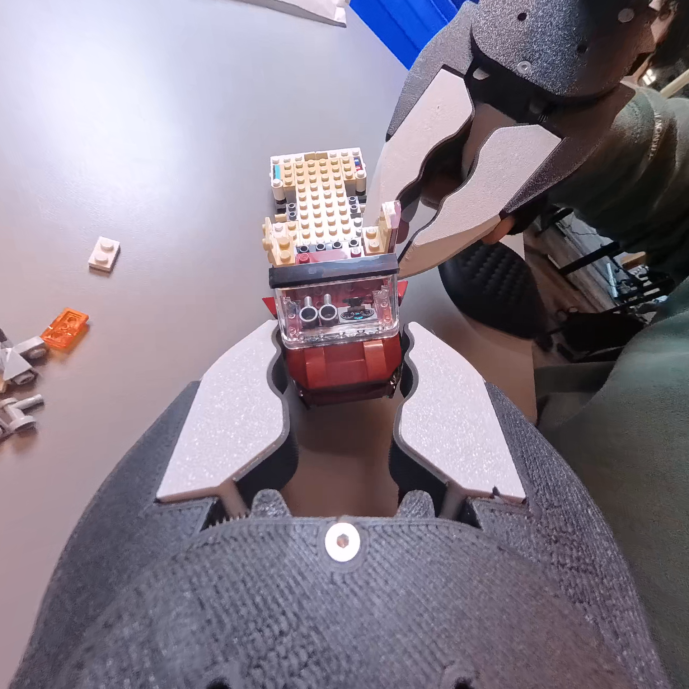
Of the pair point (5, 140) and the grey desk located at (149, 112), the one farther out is the grey desk located at (149, 112).
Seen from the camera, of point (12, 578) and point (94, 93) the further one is point (94, 93).
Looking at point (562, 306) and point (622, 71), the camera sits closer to point (622, 71).
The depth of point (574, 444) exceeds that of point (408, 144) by 0.090 metres.
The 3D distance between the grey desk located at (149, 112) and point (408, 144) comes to 0.169 metres.
